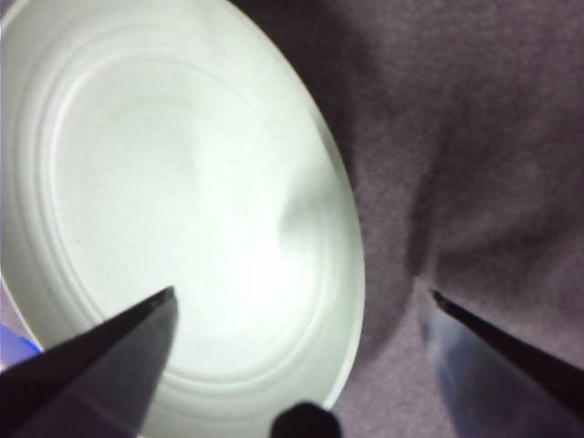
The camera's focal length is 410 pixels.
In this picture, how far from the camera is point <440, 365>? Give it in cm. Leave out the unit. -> 11.6
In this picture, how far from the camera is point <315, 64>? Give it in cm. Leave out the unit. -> 13.7
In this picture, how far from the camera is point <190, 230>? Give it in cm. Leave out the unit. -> 17.7
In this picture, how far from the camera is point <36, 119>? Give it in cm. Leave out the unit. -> 19.2
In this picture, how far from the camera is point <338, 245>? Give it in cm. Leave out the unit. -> 14.1
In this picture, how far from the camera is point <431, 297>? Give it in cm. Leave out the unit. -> 12.3
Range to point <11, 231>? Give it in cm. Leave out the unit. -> 21.2
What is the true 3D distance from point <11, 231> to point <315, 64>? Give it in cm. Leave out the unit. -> 18.0
